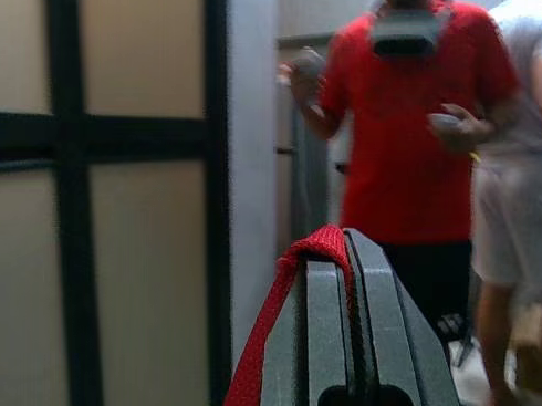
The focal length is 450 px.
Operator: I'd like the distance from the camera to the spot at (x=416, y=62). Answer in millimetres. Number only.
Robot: 986
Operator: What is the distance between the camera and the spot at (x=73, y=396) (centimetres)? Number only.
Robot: 82.4
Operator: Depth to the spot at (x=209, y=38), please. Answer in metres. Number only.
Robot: 1.004
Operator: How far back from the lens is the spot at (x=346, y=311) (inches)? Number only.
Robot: 3.1
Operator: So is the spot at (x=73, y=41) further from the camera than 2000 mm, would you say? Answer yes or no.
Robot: No
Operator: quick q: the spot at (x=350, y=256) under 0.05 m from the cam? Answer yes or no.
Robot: No
